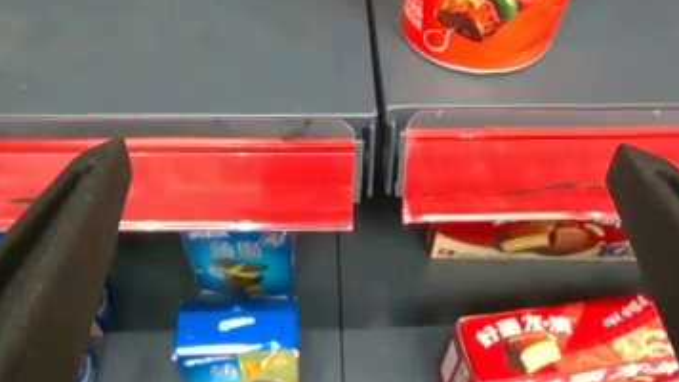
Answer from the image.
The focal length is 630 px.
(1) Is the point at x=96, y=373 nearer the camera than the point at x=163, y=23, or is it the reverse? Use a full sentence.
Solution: Of the point at x=96, y=373 and the point at x=163, y=23, the one in front from the camera's view is the point at x=163, y=23.
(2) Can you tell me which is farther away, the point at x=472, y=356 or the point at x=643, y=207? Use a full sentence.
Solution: For the point at x=472, y=356 versus the point at x=643, y=207, the deeper object is the point at x=472, y=356.
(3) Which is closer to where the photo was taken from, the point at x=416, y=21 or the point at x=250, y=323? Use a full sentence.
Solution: When the point at x=416, y=21 and the point at x=250, y=323 are compared by distance to the camera, the closer is the point at x=416, y=21.
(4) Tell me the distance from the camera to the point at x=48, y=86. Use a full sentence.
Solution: The range from the camera to the point at x=48, y=86 is 25.4 cm.
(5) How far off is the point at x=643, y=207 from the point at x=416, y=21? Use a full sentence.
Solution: From the point at x=416, y=21 to the point at x=643, y=207 it is 15.7 cm.
